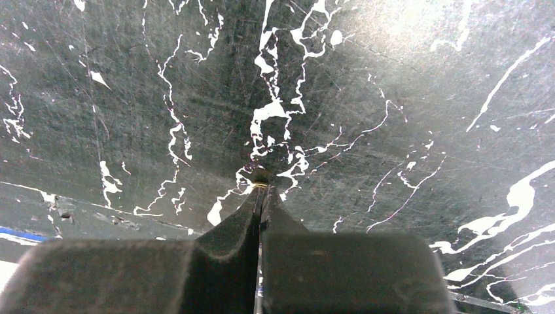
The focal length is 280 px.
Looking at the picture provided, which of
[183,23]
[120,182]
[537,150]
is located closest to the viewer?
[183,23]

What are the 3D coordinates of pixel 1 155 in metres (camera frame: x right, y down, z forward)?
(-0.153, -0.003, 0.156)

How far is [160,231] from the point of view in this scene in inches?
7.74

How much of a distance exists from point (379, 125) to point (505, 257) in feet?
0.476

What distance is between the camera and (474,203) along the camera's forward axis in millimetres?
153

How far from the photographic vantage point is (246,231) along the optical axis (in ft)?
0.280

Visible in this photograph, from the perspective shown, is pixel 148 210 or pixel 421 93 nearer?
pixel 421 93

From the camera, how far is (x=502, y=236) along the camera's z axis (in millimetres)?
170

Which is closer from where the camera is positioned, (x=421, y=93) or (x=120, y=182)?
(x=421, y=93)

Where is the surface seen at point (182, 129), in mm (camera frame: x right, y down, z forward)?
(-45, -14, 134)

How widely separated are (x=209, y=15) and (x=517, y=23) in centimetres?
10.3

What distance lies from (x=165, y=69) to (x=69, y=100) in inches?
2.05

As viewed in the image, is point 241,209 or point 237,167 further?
point 237,167

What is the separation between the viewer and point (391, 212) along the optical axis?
0.534ft

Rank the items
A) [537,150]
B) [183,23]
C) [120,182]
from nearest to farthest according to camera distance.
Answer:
[183,23], [537,150], [120,182]

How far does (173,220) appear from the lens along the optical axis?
0.186 metres

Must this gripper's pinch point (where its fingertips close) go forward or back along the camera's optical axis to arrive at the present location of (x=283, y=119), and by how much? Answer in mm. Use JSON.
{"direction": "back", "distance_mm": 24}

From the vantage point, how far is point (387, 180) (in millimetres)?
146

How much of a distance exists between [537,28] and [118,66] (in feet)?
0.499

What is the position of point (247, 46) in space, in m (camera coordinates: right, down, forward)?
(-0.011, -0.042, 0.105)

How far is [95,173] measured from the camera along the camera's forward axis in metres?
0.160

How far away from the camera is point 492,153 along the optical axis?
0.423 feet

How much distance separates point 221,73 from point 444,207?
13.7 centimetres

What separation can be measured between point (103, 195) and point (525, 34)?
0.712 feet

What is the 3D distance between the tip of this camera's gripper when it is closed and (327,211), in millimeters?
43

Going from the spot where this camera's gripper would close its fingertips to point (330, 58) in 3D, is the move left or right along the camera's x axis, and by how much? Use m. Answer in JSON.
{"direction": "right", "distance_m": 0.027}

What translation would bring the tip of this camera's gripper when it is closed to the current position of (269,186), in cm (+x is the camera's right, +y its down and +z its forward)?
(0.3, -0.3, 0.6)
